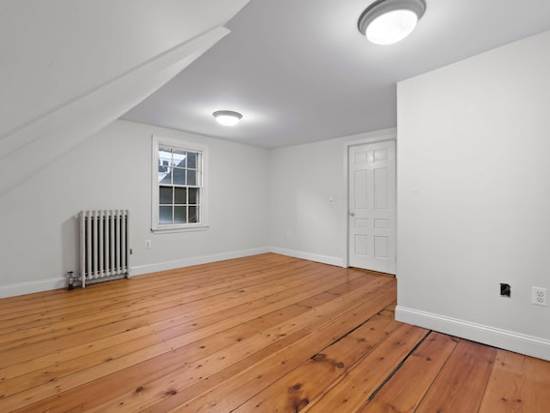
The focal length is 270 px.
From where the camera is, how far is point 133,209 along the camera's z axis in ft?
13.6

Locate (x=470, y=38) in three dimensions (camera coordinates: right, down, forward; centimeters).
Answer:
(139, -120, 191)

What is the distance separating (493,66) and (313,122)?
2.24 m

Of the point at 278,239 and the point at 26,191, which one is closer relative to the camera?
the point at 26,191

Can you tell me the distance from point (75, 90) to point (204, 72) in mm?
1906

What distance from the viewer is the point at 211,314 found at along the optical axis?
2.67m

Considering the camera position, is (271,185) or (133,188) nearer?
(133,188)

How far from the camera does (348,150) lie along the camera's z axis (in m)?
4.75

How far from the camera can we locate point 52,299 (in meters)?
3.11

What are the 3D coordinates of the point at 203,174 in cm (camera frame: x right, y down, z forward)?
(-128, -57, 496)

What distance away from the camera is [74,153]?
365 cm

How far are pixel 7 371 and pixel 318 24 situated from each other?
302 cm

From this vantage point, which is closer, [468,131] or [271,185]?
[468,131]

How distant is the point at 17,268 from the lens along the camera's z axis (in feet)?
10.7

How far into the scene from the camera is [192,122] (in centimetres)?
410

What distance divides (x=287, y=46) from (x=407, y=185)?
158cm

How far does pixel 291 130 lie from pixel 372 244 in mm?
2283

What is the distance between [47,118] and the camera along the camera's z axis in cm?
96

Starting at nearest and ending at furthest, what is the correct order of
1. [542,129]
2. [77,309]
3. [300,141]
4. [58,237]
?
[542,129], [77,309], [58,237], [300,141]

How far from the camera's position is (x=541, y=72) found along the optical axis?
74.3 inches

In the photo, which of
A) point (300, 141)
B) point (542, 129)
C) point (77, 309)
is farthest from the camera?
point (300, 141)

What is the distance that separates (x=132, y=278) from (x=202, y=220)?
1.45 meters

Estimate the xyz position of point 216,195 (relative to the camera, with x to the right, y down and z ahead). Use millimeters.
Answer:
(-1095, -196, 5146)
